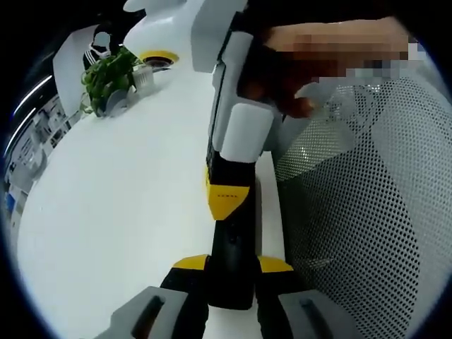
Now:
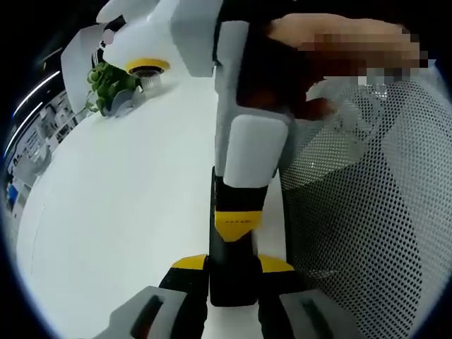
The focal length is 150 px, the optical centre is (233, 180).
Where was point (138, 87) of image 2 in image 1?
[132, 86]
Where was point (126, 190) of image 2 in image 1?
[123, 186]
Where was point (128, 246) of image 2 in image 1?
[126, 239]
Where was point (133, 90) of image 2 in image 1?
[127, 89]
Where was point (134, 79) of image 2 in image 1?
[127, 79]
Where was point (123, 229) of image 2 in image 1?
[121, 223]
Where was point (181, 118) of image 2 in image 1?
[175, 116]
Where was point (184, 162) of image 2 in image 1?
[178, 158]
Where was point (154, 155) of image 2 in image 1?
[149, 153]
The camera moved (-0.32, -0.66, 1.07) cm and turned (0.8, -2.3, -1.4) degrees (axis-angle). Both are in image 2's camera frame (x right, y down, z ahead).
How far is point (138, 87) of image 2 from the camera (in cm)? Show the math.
Same point in image 1: (132, 86)
Lens distortion: too large to triangulate
Depth by eye ≈ 43.4 cm
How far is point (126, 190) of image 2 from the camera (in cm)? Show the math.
Same point in image 1: (123, 186)
Lens distortion: too large to triangulate
Depth by eye ≈ 17.5 cm
